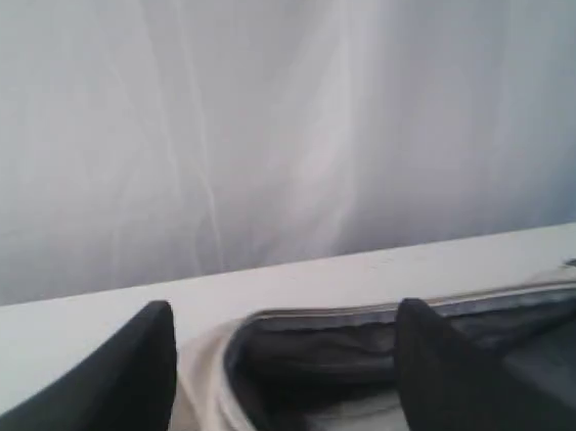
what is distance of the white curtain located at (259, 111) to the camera 26.8 in
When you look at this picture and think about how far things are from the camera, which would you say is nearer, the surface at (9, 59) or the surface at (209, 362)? the surface at (209, 362)
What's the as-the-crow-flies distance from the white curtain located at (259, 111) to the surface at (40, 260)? 14.7 in
